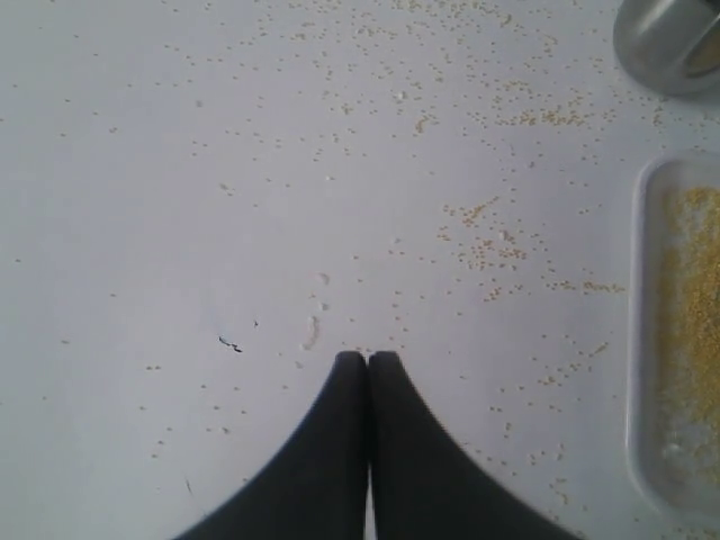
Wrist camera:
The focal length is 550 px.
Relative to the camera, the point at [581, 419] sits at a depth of 0.284 m.
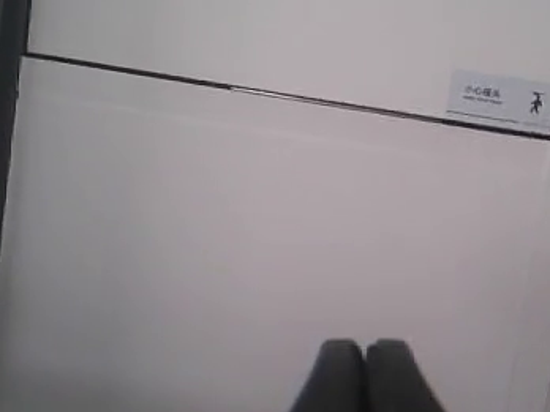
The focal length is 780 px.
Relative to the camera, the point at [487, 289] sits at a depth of 1.079 m.
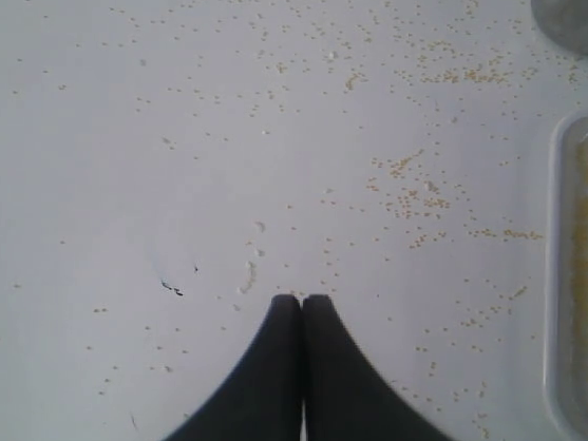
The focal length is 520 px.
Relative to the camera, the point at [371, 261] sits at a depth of 0.301 m.
